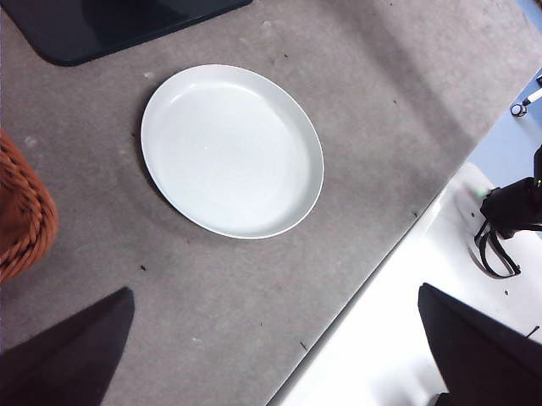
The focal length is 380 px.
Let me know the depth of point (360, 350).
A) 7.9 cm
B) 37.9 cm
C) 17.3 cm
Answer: B
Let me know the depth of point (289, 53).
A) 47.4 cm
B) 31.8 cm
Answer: A
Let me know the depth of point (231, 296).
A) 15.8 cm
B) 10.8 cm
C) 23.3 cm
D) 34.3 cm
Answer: D
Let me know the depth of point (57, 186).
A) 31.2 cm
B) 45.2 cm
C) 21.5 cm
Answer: A
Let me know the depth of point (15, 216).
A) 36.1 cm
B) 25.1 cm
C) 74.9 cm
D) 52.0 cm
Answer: B
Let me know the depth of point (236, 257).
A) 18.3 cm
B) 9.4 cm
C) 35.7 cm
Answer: C
